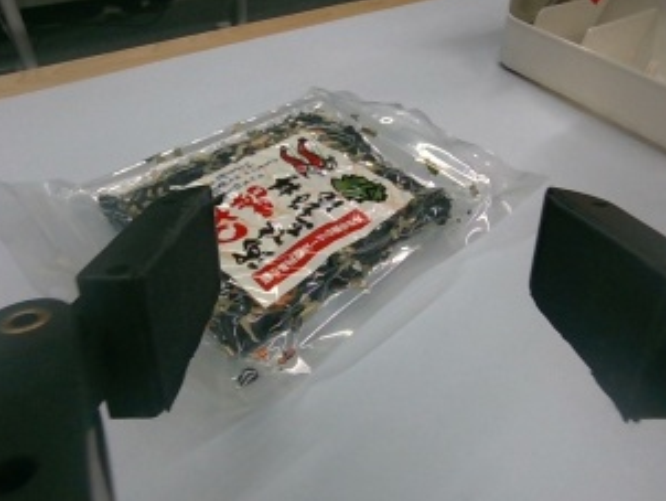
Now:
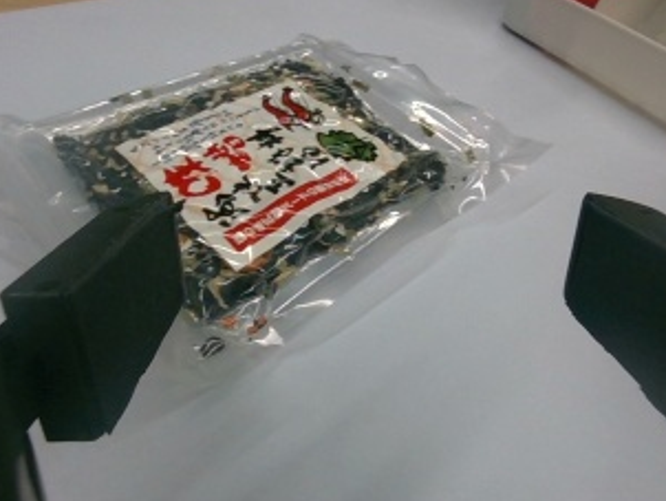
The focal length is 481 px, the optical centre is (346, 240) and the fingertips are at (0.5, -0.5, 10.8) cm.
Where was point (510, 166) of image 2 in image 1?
[511, 198]
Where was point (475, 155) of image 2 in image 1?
[478, 189]
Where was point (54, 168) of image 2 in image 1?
[100, 225]
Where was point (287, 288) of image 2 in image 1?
[311, 321]
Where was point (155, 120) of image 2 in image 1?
[185, 176]
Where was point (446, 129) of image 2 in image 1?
[449, 166]
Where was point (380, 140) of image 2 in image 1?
[389, 181]
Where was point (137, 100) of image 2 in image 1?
[169, 159]
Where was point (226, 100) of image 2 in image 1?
[247, 153]
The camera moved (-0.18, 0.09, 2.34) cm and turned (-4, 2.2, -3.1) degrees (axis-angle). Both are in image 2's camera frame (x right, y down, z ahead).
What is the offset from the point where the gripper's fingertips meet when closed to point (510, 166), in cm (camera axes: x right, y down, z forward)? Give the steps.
Same point in image 1: (511, 198)
Lens distortion: small
With the camera's turn undone = (511, 198) rotated by (4, -2.2, 3.1) degrees = (495, 173)
Disparity in x = 495 - 510 = -15 px
Pixels from centre = 495 - 346 = 149 px
Depth = (focal length * move right - pixels from centre * move ahead) / disparity = (481 * (-0.18) - 149 * 2.34) / (-15) = (-86.58 - 348.66) / (-15) = -435.24 / (-15) = 29.0 cm
Right of the camera = (x - centre x) * depth / focal length = (510 - 346) * 29.0 / 481 = 9.9 cm
Down from the camera = (y - centre y) * depth / focal length = (166 - 240) * 29.0 / 481 = -4.5 cm
Offset = (right, down, depth) - fingertips = (9.9, -4.5, 29.0) - (0.5, -0.5, 10.8) = (9.4, -4.0, 18.2) cm
Between the fingers? no
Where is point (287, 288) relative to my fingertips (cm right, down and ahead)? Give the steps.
Same point in image 1: (311, 321)
Lens distortion: small
With the camera's turn undone = (311, 321) rotated by (4, -2.2, 3.1) degrees = (289, 285)
Disparity in y = 285 - 288 = -3 px, too small to triangulate
Depth: about 20.7 cm
Right of the camera = (x - centre x) * depth / focal length = (287 - 346) * 20.7 / 481 = -2.5 cm
Down from the camera = (y - centre y) * depth / focal length = (288 - 240) * 20.7 / 481 = 2.1 cm
Offset = (right, down, depth) - fingertips = (-2.5, 2.1, 20.7) - (0.5, -0.5, 10.8) = (-3.0, 2.6, 9.9) cm
Between the fingers? no
